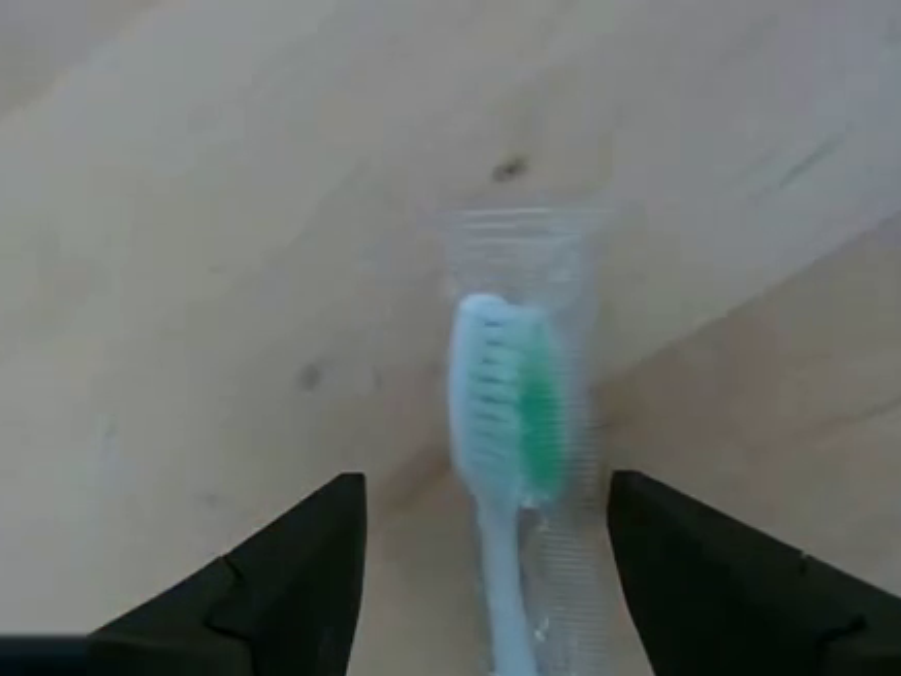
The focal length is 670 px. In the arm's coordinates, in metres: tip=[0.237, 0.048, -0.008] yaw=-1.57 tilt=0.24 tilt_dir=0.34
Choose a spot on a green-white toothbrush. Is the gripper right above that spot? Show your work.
Green-white toothbrush: pixel (506, 369)
Spot straight below the gripper: (483, 481)
Error right in the image ≈ 0.004 m
Error up in the image ≈ 0.020 m
Image right, in the arm's axes = (cos(yaw), sin(yaw)) = (cos(-1.57), sin(-1.57)) = (0.001, -1.000)
Image up, in the arm's axes = (-sin(yaw), cos(yaw)) = (1.000, 0.001)
Move = error right * image right + error up * image up = 0.004 * (0.001, -1.000) + 0.020 * (1.000, 0.001) = (0.020, -0.004) m
Target = tip + move = (0.237, 0.048) + (0.020, -0.004) = (0.257, 0.044) m
Length of the move = sqrt(0.020^2 + (-0.004)^2) = 0.02040 m
Lined up (within 0.02 m)? 0.02040 >= 0.02, so no
